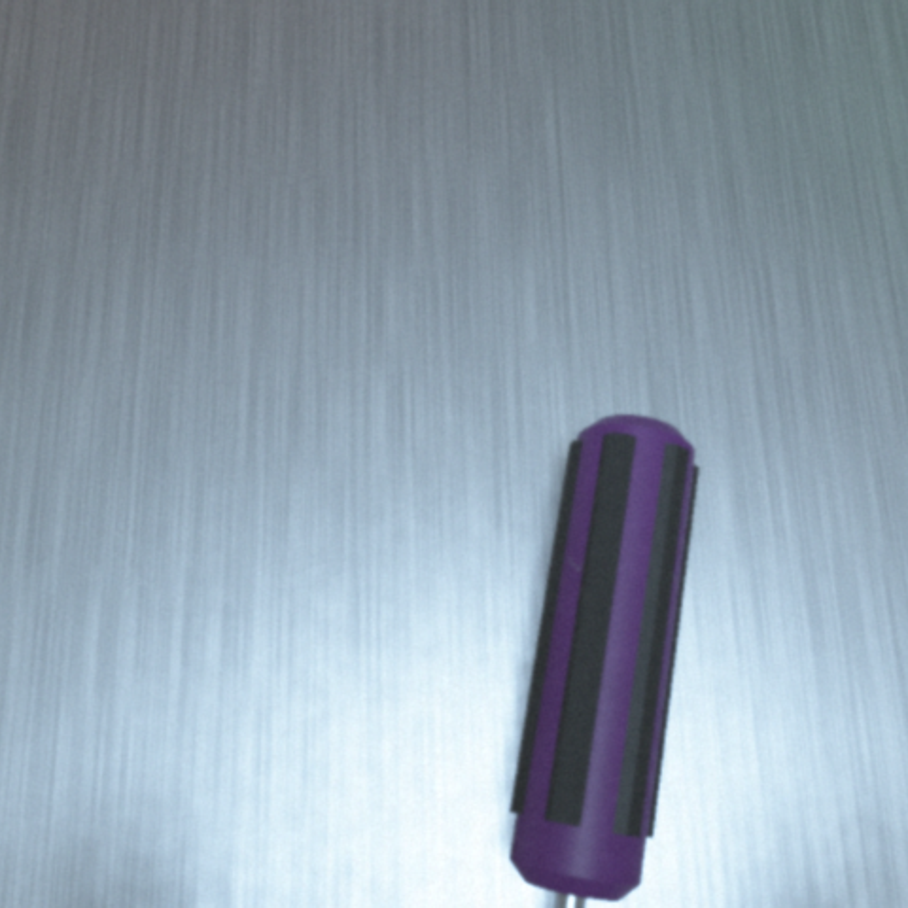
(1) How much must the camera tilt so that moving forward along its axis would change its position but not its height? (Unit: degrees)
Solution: Approx. 73°.
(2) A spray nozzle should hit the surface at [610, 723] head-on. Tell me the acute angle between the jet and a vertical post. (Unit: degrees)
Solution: Approx. 6°.
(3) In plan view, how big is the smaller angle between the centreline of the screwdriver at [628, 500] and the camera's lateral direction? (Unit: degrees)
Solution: Approx. 79°.
